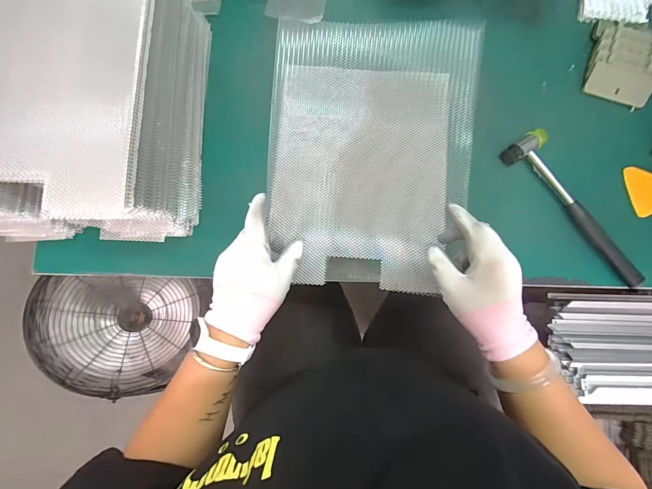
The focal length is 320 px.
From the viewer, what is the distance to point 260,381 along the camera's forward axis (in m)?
0.534

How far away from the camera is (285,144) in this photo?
401mm

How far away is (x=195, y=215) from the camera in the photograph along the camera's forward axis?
1.497ft

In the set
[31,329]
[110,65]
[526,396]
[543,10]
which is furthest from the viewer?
[31,329]

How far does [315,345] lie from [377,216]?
0.266 meters

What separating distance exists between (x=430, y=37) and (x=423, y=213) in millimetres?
212

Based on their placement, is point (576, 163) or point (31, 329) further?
point (31, 329)

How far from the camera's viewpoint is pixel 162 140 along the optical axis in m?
0.389

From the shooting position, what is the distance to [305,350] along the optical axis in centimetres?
55.7

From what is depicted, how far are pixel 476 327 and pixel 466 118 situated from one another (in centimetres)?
24.5

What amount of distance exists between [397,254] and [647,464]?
3.135 ft

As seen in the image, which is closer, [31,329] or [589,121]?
[589,121]

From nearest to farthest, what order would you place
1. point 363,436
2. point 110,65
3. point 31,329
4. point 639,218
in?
1. point 363,436
2. point 110,65
3. point 639,218
4. point 31,329

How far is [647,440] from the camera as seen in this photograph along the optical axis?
80.4 cm

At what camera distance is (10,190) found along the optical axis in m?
0.360

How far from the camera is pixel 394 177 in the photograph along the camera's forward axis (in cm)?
42.4

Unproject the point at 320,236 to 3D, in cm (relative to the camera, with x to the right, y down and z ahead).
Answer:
(-0.7, -1.1, 43.2)

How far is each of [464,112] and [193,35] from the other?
40.0 centimetres

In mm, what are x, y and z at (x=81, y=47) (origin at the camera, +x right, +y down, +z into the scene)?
(-295, -238, 384)

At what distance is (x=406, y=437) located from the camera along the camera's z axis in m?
0.251

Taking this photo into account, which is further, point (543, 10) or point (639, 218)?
point (543, 10)

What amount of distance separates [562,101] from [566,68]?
0.161ft

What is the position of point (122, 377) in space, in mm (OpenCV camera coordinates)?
(-550, 361, 863)
